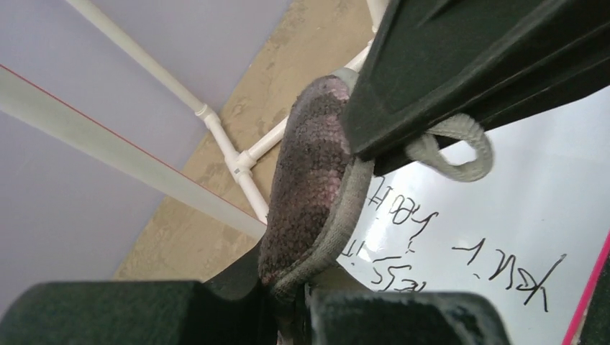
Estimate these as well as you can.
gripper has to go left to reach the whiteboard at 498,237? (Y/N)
N
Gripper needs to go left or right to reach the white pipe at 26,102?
left
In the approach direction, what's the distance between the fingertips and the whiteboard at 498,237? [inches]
4.0 inches
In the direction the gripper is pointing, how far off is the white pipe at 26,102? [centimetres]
8.8 centimetres
